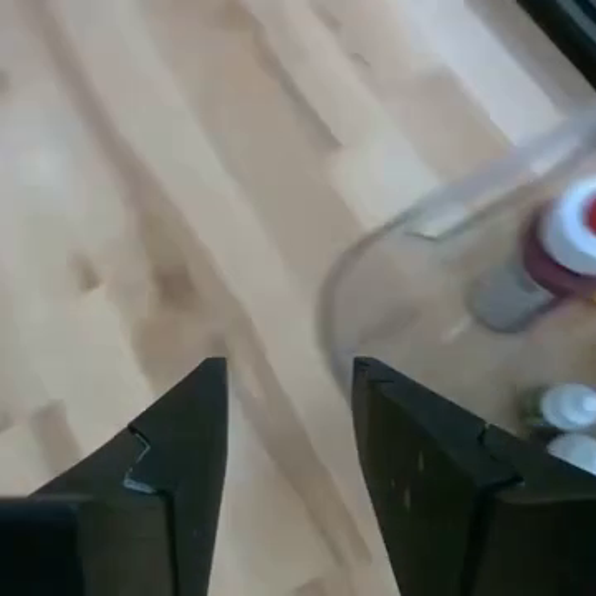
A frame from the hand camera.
How far must you still advance to be level with the small bottle near [591, 232], in cm? Leave out the unit. 6.2
How far is the small bottle near [591, 232] displaced sideways from the gripper fingers, in cm? Leave out the unit. Positive means right. +9.3
In the image, to point at the small bottle near [591, 232], up or down for the end effector? up
